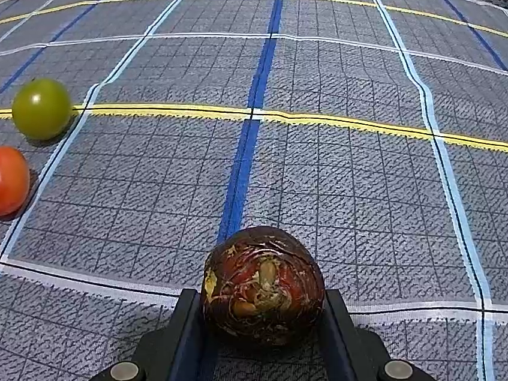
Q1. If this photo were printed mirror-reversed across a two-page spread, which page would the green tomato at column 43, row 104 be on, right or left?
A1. right

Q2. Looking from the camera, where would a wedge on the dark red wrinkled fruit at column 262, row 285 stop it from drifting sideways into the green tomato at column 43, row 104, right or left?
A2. left

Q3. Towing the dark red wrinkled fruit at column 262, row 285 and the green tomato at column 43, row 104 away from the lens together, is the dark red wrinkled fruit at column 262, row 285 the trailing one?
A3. yes

